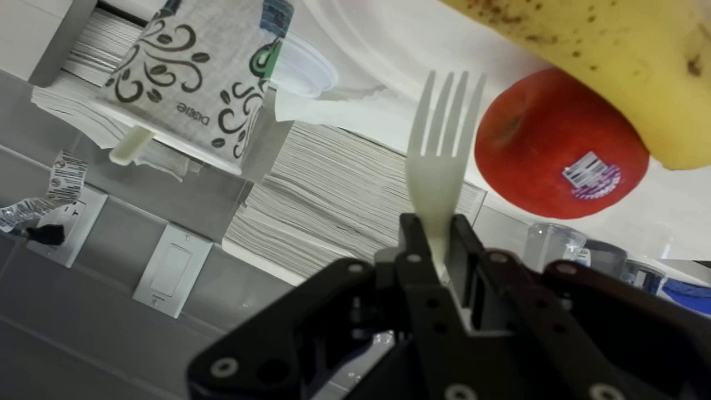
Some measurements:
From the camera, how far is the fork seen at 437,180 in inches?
6.4 in
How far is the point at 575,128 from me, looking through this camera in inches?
6.8 in
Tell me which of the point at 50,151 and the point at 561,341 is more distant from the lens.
the point at 50,151
